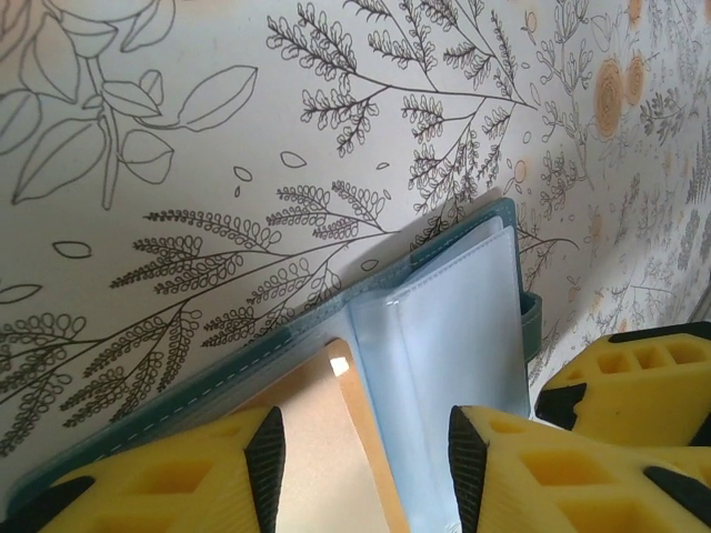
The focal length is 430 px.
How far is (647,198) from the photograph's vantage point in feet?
0.966

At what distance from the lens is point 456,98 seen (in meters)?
0.136

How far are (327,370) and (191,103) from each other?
6.7cm

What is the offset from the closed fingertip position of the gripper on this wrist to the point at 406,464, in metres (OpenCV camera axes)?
(0.012, 0.025, 0.036)

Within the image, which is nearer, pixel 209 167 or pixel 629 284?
pixel 209 167

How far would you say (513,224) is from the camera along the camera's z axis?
0.547ft

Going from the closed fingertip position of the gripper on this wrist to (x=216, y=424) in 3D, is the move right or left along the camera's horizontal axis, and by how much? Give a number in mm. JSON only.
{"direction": "left", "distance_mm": 28}

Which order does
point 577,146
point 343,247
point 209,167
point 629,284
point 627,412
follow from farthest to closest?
1. point 629,284
2. point 577,146
3. point 627,412
4. point 343,247
5. point 209,167

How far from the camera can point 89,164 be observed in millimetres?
72

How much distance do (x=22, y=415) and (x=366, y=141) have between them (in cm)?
9.2

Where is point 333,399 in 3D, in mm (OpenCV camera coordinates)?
(-6, 33, 110)

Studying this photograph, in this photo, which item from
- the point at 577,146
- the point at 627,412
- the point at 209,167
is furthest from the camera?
the point at 577,146

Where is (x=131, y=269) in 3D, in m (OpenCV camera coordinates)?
(-0.042, 0.000, 0.079)

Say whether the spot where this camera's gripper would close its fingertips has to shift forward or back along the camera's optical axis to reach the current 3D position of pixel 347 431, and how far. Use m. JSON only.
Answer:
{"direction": "forward", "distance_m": 0.020}

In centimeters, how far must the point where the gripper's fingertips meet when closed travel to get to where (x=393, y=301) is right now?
3.2

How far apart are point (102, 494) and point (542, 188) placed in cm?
18.3

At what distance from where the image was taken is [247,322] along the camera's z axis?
9.7 cm

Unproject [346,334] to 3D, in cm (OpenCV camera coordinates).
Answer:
(-0.3, 1.8, 11.4)

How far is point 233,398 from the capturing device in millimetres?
95

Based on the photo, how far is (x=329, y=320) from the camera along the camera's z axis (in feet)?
0.366

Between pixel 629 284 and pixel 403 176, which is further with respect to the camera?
pixel 629 284

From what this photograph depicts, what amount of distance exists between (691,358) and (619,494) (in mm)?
129

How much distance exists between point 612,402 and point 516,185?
0.286 ft

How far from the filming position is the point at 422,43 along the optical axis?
0.123 m

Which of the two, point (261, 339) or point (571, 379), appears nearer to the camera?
point (261, 339)

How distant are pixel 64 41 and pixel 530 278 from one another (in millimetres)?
178

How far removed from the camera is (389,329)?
0.371 ft
